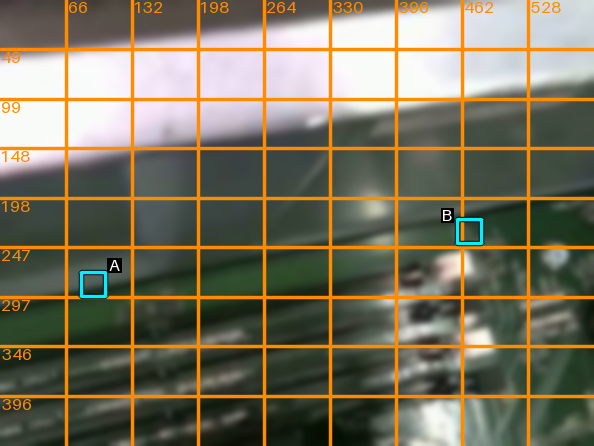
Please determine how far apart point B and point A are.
106 mm
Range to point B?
201 mm
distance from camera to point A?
175 mm
